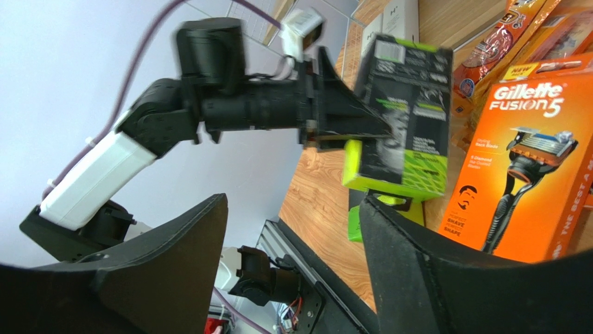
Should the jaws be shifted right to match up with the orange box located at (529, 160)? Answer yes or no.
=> Yes
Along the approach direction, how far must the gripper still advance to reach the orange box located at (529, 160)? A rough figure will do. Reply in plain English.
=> In the pointing direction, the distance still to close between the jaws and the orange box located at (529, 160) is 9 cm.
